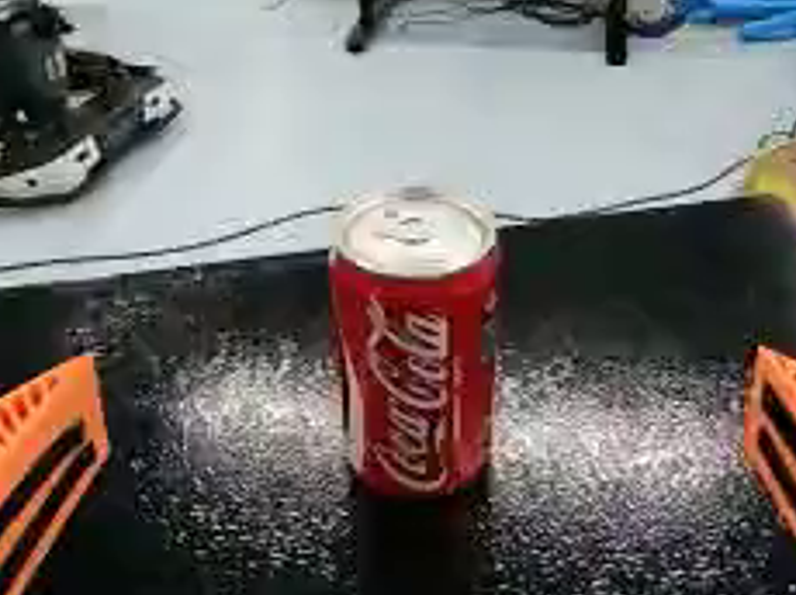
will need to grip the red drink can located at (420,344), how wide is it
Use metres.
I'd put it at 0.052 m.
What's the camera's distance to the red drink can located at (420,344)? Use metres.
Around 0.267 m.
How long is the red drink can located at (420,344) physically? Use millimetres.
Looks like 112 mm.
